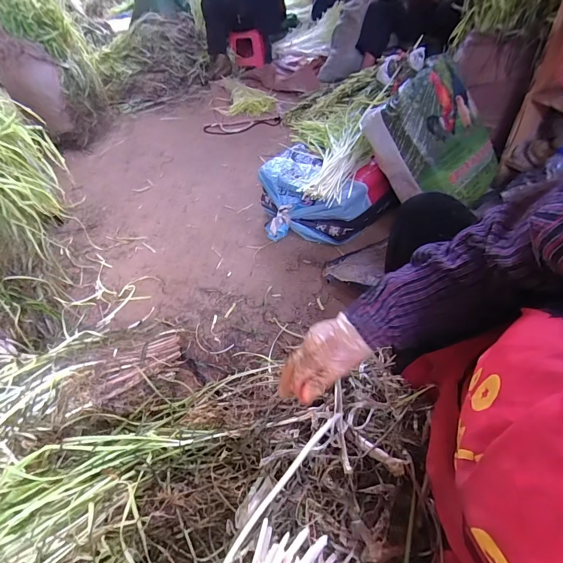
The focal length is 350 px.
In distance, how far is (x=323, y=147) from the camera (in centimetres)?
126.3

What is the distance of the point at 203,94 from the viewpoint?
2.257 meters

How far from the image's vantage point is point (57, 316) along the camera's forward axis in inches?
35.85

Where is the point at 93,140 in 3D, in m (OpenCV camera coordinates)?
(-0.932, -0.695, 1.748)

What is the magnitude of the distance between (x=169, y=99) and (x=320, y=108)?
0.970 metres

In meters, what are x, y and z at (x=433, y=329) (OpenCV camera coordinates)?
(0.196, 0.061, 0.453)

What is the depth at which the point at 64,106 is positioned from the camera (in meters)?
1.638

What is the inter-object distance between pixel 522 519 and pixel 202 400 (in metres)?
0.626

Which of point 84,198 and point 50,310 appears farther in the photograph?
point 84,198

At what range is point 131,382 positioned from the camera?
76.0cm

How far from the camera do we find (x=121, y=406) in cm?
73.2

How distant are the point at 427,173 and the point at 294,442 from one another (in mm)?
810

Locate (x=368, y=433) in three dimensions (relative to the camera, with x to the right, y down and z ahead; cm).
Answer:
(13.9, 24.4, 56.8)

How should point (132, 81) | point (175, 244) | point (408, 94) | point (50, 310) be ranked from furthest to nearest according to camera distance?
point (132, 81) → point (175, 244) → point (408, 94) → point (50, 310)

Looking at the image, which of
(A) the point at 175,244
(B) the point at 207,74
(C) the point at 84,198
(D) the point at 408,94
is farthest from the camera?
(B) the point at 207,74

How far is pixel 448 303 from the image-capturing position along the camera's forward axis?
42.2 cm

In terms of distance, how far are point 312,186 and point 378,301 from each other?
0.638 m

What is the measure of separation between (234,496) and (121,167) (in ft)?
4.931

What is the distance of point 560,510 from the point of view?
175mm

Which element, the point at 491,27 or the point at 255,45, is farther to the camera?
the point at 255,45

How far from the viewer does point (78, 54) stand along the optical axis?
1662mm

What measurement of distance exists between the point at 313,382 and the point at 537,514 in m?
0.274
